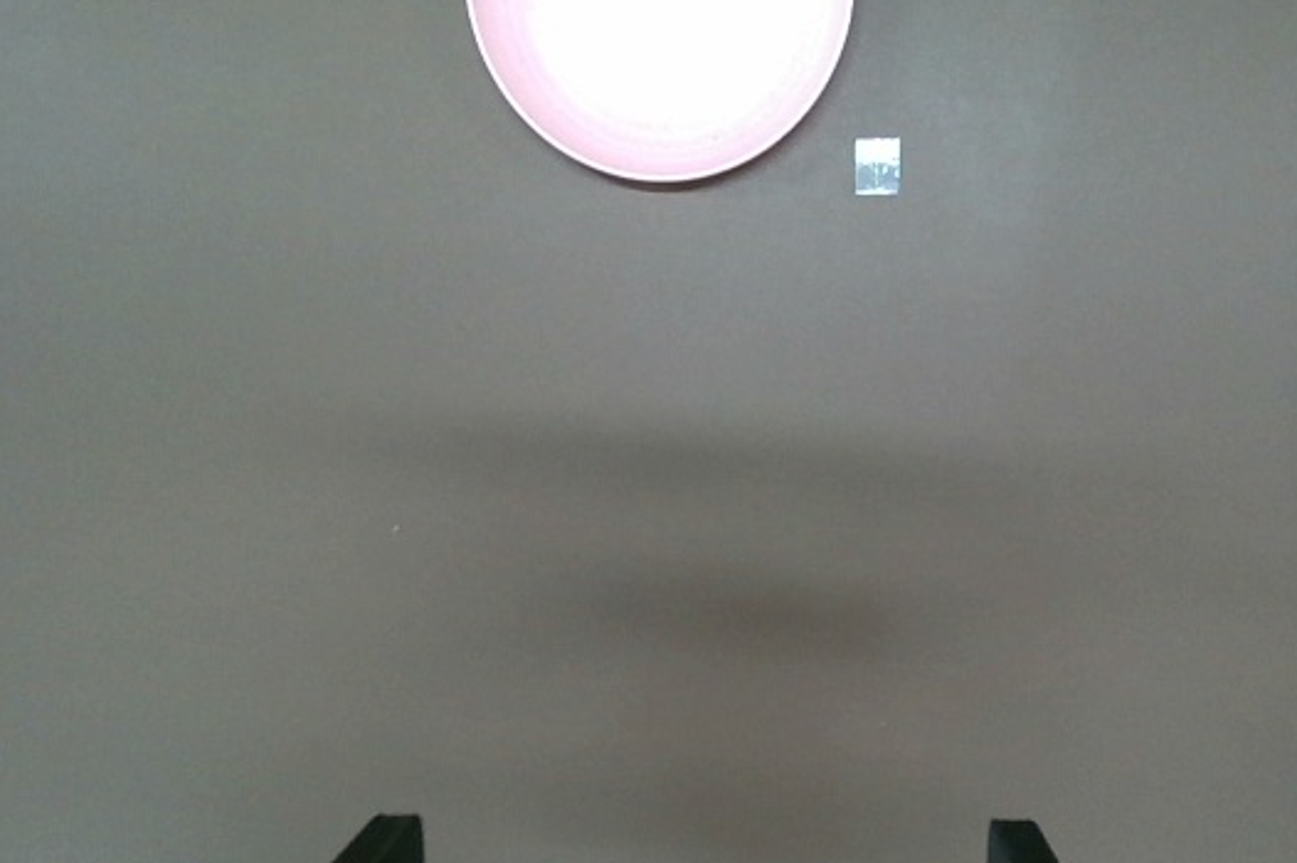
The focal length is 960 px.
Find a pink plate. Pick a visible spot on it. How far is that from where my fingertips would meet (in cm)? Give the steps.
Where the fingertips would meet: pixel (709, 838), depth ≈ 16.4 cm
Pink plate: pixel (659, 16), depth ≈ 50.2 cm
Forward = object depth − fingertip depth = 50.2 − 16.4 = 33.8 cm
Right of the fingertips ≈ -4.8 cm
Down from the fingertips ≈ -30.5 cm
Total distance = √(forward² + right² + down²) = √(33.8² + (-4.8)² + (-30.5)²) = 45.8 cm
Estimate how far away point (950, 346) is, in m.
0.540
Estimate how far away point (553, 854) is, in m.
0.610
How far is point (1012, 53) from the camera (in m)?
0.509
